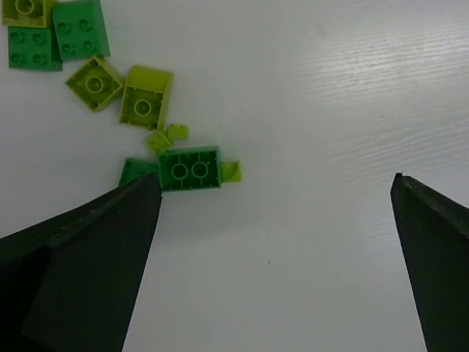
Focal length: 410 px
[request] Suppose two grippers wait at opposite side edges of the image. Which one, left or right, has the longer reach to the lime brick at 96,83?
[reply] Right.
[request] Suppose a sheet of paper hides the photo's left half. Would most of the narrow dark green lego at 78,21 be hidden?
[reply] Yes.
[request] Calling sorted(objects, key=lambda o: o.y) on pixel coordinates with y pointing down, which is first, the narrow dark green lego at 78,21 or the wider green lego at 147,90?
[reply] The narrow dark green lego.
